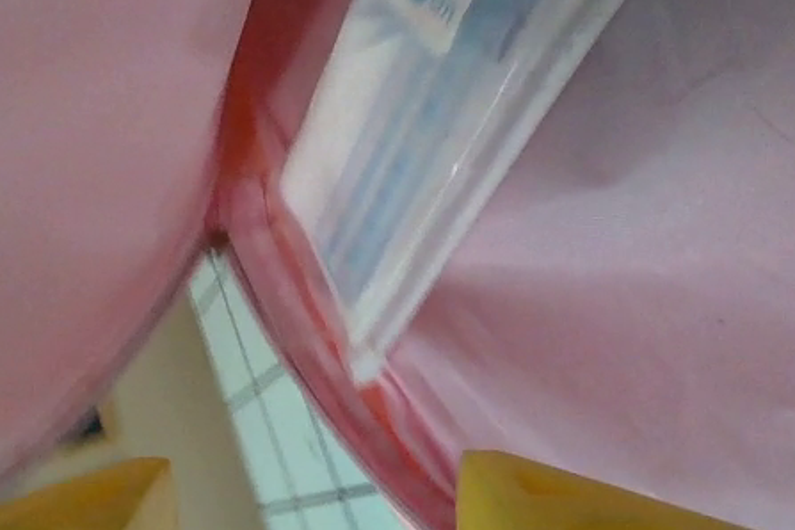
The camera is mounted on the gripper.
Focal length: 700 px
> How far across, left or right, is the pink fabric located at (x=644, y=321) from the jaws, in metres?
Right by 0.079m
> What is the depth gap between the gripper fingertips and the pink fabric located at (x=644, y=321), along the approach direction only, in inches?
2.8in
